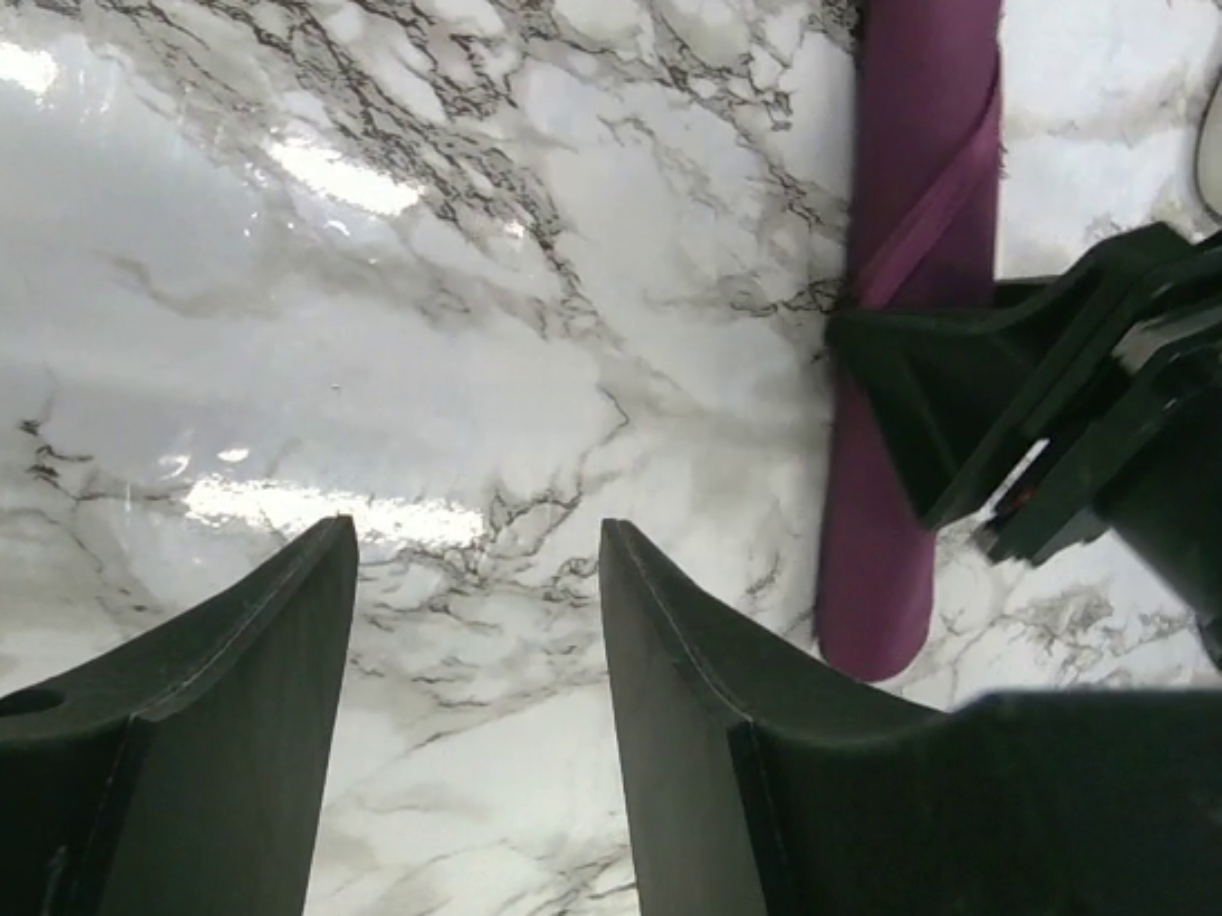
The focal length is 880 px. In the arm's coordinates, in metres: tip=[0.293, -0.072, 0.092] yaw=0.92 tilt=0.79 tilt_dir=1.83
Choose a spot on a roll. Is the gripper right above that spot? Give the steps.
Roll: at (921, 264)
Spot straight below the gripper: (317, 432)
Offset right in the picture ≈ 0.186 m
Offset up in the picture ≈ 0.033 m
Picture right, in the arm's axes = (cos(yaw), sin(yaw)) = (cos(0.92), sin(0.92)) = (0.606, 0.796)
Picture up, in the arm's axes = (-sin(yaw), cos(yaw)) = (-0.796, 0.606)
Move = offset right × picture right + offset up × picture up = 0.186 × (0.606, 0.796) + 0.033 × (-0.796, 0.606) = (0.086, 0.168) m
Target = tip + move = (0.293, -0.072) + (0.086, 0.168) = (0.379, 0.096) m
Distance to move = √(0.086² + 0.168²) = 0.189 m
Lined up (within 0.02 m)? 0.189 ≥ 0.02, so no
